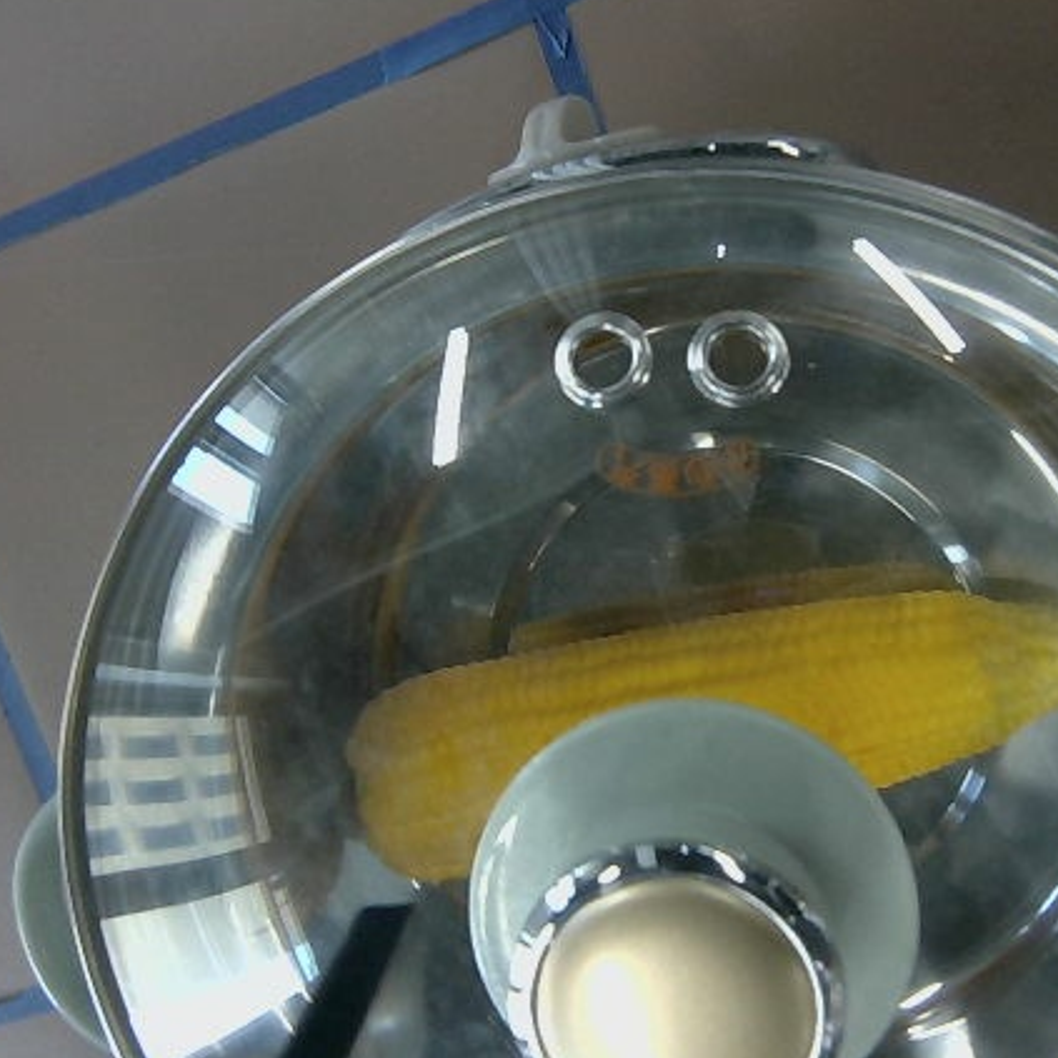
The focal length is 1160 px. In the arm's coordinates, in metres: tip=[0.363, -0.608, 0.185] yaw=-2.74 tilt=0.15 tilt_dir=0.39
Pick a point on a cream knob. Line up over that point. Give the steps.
Cream knob: pixel (661, 1004)
Spot straight below the gripper: (741, 929)
Error right in the picture ~ -0.009 m
Error up in the picture ~ -0.004 m
Picture right, in the arm's axes = (cos(yaw), sin(yaw)) = (cos(-2.74), sin(-2.74)) = (-0.920, -0.391)
Picture up, in the arm's axes = (-sin(yaw), cos(yaw)) = (0.391, -0.920)
Move = error right * picture right + error up * picture up = -0.009 * (-0.920, -0.391) + (-0.004) * (0.391, -0.920) = (0.007, 0.007) m
New position = tip + move = (0.363, -0.608) + (0.007, 0.007) = (0.370, -0.601) m
Distance to move = sqrt(0.007**2 + 0.007**2) = 0.010 m
Lined up before the move (within 0.02 m)? 0.010 < 0.02, so yes
